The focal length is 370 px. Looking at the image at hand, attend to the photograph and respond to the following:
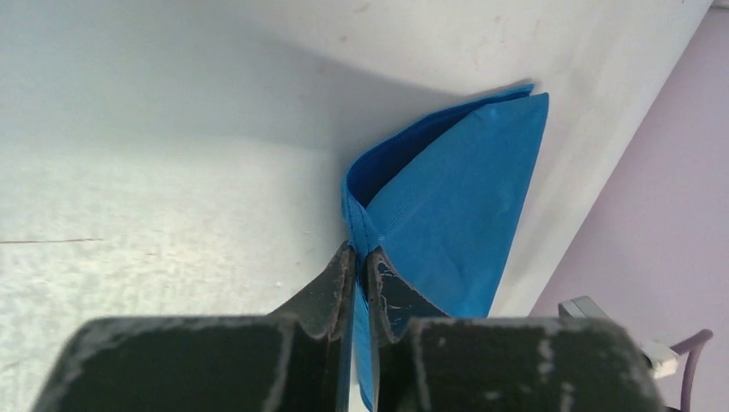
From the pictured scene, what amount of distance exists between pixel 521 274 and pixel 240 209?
46.8 cm

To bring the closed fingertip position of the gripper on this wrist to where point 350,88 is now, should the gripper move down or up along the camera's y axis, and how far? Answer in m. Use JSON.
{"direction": "up", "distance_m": 0.072}

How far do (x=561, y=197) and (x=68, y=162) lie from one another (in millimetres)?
511

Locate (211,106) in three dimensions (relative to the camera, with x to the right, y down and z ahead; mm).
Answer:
(-56, -36, 132)

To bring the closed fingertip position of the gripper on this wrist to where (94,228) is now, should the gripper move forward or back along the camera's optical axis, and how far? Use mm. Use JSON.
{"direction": "back", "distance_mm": 25}

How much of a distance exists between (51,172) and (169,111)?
0.039 meters

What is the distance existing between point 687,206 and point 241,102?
0.709 m

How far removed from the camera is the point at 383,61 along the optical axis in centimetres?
17.6

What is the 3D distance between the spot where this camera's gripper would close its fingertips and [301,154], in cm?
5.4

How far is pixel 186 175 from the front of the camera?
137 millimetres

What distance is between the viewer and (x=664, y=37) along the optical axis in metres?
0.461

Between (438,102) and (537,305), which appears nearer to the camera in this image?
(438,102)

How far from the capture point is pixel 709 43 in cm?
56.1

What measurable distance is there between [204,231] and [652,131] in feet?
2.360

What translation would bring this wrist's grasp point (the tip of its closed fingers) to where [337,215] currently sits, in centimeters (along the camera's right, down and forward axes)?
(-1.4, -1.3, 5.6)

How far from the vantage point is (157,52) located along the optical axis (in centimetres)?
11.3

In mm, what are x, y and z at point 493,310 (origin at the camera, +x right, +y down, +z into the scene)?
(179, 145, 518)

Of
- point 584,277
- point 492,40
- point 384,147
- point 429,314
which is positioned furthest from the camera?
point 584,277

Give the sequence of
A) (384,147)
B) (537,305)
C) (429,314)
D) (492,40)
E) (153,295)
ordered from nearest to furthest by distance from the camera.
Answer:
(429,314) < (153,295) < (384,147) < (492,40) < (537,305)

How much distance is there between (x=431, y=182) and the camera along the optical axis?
0.236m

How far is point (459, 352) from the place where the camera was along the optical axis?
0.104 ft

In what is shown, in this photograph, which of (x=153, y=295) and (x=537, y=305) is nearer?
(x=153, y=295)

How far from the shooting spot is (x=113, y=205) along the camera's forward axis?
125 mm

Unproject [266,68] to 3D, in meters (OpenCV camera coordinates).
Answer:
(-0.038, -0.053, 0.139)

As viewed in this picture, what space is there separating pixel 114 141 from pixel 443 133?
17.4cm

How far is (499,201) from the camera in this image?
0.321m

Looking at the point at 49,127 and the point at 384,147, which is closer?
the point at 49,127
